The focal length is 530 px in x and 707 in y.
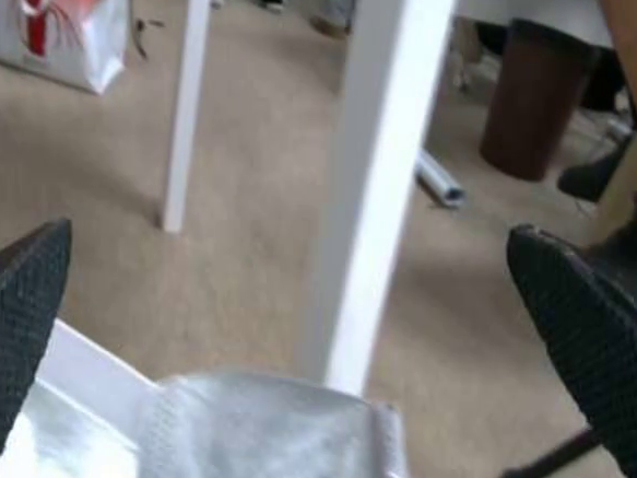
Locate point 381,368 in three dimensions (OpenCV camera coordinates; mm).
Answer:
(81, 128, 724)

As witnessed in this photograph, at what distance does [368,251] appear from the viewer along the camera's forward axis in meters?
0.257

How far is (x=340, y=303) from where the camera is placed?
0.265 metres

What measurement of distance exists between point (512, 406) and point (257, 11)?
5.463 ft

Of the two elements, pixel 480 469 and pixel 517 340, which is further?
pixel 517 340

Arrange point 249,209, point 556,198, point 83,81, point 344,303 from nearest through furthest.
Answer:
point 344,303, point 249,209, point 83,81, point 556,198

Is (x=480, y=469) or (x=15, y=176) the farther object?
(x=15, y=176)

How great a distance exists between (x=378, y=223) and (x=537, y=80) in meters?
1.307

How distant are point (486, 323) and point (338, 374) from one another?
0.653m

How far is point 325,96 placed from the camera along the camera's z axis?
5.073 ft

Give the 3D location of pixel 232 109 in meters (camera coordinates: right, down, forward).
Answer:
(-0.214, -0.237, 1.284)

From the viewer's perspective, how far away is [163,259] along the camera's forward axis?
765mm

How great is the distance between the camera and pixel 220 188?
0.974 metres

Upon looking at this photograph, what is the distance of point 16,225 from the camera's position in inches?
28.82

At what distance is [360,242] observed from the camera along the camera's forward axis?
255mm

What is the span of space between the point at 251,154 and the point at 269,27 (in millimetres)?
933

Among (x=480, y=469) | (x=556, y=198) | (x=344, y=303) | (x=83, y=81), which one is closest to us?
(x=344, y=303)

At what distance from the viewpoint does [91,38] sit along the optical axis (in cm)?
109.7

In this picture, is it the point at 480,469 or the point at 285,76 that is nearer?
the point at 480,469

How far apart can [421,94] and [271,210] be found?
74.7 cm

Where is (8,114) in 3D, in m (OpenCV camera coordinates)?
(-0.607, -0.182, 0.958)

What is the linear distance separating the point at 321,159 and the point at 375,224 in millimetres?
965

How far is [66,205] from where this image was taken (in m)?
0.805
